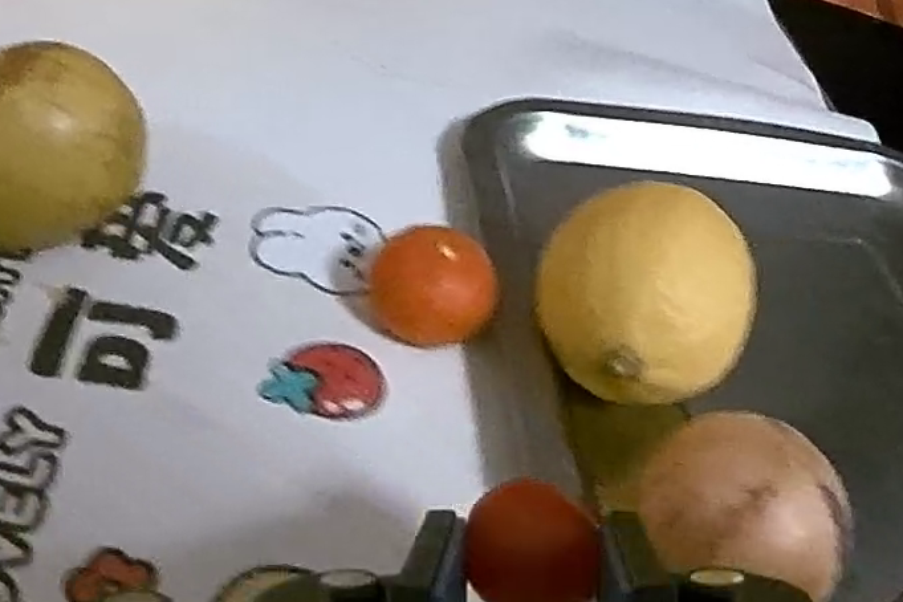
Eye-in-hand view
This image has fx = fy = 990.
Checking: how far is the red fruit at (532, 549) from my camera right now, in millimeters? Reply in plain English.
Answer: The depth of the red fruit at (532, 549) is 147 millimeters.
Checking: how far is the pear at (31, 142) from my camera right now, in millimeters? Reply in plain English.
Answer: The depth of the pear at (31, 142) is 208 millimeters.
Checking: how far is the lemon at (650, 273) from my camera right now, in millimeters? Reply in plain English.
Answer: The depth of the lemon at (650, 273) is 231 millimeters.
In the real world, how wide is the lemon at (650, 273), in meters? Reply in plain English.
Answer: For the lemon at (650, 273), the width is 0.05 meters.
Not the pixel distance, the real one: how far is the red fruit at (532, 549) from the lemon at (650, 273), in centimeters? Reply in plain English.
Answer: In the real scene, the red fruit at (532, 549) and the lemon at (650, 273) are separated by 10 centimeters, point to point.
